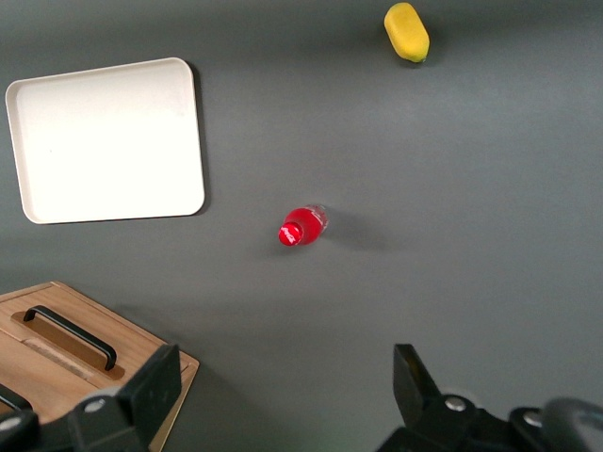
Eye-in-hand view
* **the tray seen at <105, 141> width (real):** 271 mm
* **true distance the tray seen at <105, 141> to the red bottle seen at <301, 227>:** 446 mm
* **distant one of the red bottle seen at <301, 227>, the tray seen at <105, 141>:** The tray
